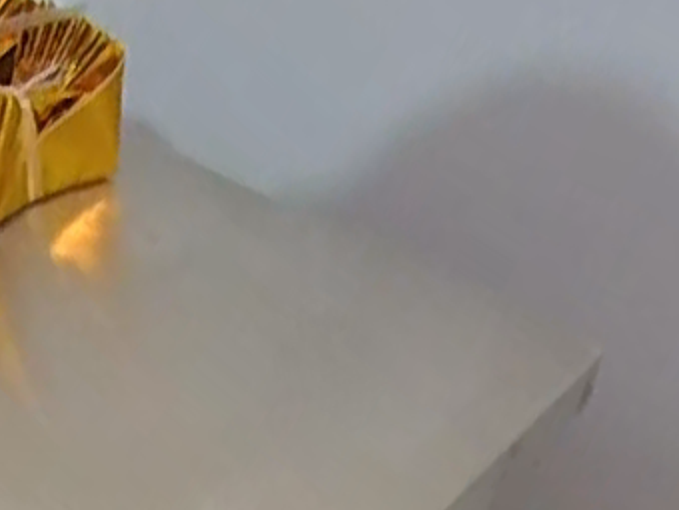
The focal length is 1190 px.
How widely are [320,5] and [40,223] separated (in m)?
0.358

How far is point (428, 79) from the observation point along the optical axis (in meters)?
0.836

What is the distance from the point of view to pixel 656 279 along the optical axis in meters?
0.812

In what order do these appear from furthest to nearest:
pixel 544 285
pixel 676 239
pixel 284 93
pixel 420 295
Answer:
pixel 284 93, pixel 544 285, pixel 676 239, pixel 420 295

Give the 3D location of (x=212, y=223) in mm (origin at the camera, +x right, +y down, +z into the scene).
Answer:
(-59, -15, 557)

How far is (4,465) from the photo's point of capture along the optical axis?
0.405m

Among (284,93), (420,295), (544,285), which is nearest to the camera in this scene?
(420,295)

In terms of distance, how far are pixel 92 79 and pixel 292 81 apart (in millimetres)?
418

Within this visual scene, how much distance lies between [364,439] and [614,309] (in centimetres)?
44.9

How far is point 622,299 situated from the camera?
84.8 centimetres

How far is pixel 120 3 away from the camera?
981 millimetres

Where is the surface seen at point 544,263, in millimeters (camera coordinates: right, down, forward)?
(146, 5, 874)

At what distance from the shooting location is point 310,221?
1.907ft

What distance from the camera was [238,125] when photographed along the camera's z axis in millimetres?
1050

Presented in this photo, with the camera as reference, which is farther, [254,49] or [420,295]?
[254,49]

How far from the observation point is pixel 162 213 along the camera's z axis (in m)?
0.546

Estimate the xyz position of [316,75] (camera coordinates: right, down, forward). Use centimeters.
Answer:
(-1.8, -14.2, 94.3)

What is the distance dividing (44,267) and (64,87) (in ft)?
0.282

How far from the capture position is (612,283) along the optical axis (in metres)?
0.837

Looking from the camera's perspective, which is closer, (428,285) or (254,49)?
(428,285)

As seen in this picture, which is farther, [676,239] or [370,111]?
[370,111]

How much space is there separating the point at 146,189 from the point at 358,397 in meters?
0.160

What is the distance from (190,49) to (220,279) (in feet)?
1.665
